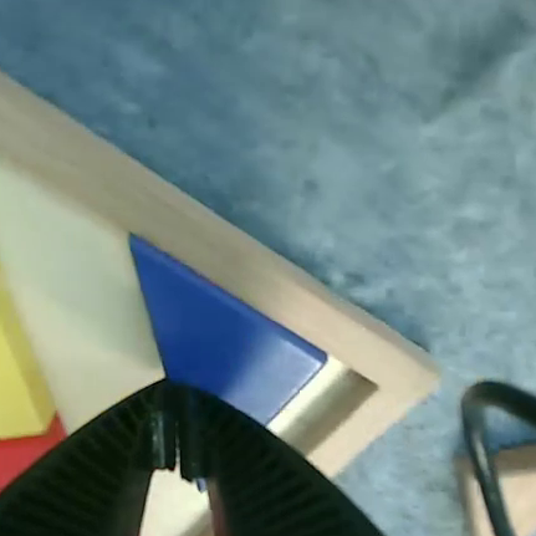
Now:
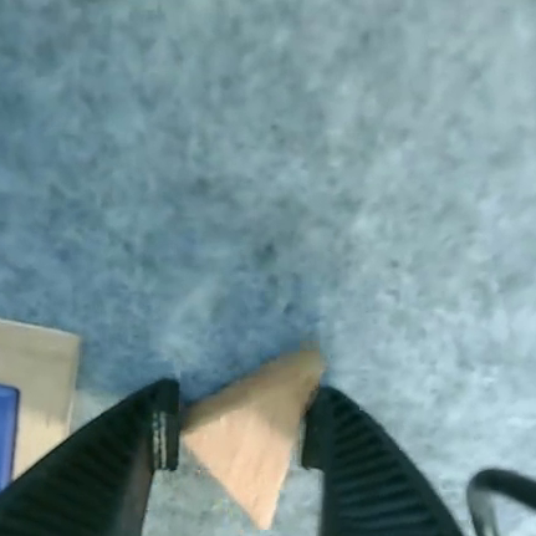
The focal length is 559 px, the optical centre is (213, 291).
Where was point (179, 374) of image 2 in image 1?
[491, 420]
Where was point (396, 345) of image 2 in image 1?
out of view
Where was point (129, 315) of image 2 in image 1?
[490, 357]
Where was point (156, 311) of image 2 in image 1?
[516, 362]
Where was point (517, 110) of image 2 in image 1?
out of view
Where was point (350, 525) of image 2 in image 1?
on the gripper
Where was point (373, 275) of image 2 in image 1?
out of view
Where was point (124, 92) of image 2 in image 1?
out of view
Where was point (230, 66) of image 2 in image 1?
out of view
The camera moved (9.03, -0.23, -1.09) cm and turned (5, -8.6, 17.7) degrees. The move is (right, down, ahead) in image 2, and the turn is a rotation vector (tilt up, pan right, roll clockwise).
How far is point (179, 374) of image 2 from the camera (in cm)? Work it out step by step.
In image 1: (491, 420)
Lens distortion: small
With the camera's turn undone = (491, 420) rotated by (-5, 8.6, -17.7) degrees = (649, 371)
Shift in x = 649 - 179 = 470 px
Pixels from centre = 649 - 213 = 436 px
Depth = (focal length · move right - pixels from centre · move ahead) / shift = (559 · 9.03 - 436 · (-1.09)) / 470 = (5047.77 - (-475.24)) / 470 = 5523.01 / 470 = 11.8 cm
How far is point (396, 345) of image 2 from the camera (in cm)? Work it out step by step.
In image 1: out of view, so can't triangulate
Estimated depth ≈ 11.3 cm
